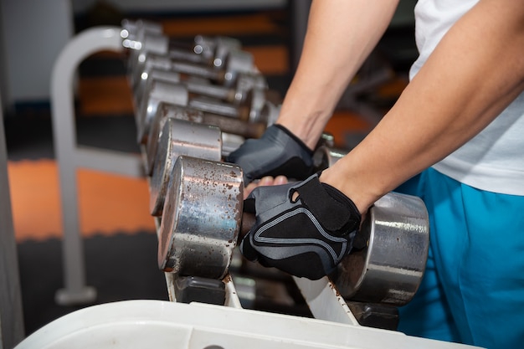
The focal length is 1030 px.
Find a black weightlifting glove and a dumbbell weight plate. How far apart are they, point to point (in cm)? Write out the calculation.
Black weightlifting glove: pixel (300, 228), depth ≈ 123.8 cm
Dumbbell weight plate: pixel (201, 218), depth ≈ 121.1 cm
Offset across the image ≈ 11.9 cm
Depth offset = 123.8 - 121.1 = 2.7 cm
Total distance = sqrt(offset across the image^2 + depth offset^2) = sqrt(11.9^2 + 2.7^2) = 12.2 cm
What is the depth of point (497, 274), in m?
1.294
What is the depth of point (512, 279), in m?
1.294
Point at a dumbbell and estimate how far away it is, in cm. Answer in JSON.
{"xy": [223, 223], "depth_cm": 121.7}
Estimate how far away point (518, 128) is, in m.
1.276
